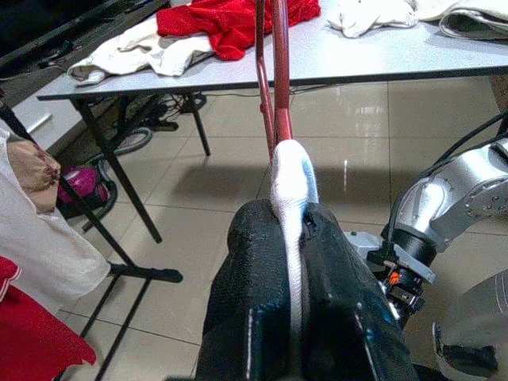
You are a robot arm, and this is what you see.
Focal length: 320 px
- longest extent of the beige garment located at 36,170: 158 millimeters
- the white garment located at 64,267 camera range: 867 millimeters
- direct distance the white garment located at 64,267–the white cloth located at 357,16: 985 millimeters
